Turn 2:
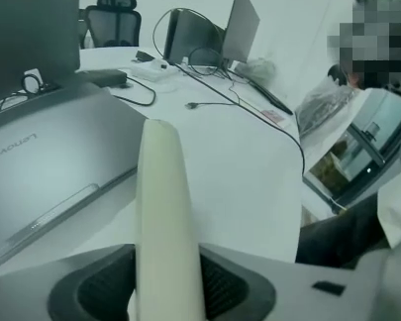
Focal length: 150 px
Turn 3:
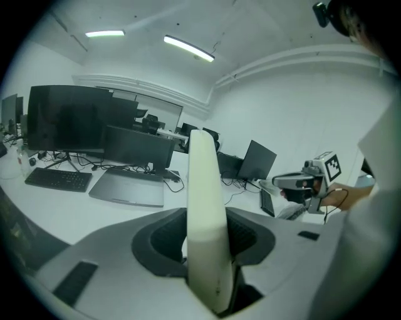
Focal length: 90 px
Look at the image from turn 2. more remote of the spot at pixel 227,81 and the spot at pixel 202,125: the spot at pixel 227,81
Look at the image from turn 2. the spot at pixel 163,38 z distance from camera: 1545 mm
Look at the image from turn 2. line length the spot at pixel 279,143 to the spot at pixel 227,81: 514 mm
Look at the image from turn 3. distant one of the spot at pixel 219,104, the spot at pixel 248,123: the spot at pixel 219,104
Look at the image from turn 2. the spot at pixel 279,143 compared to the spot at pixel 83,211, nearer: the spot at pixel 83,211
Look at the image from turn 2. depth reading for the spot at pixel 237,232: 170 mm
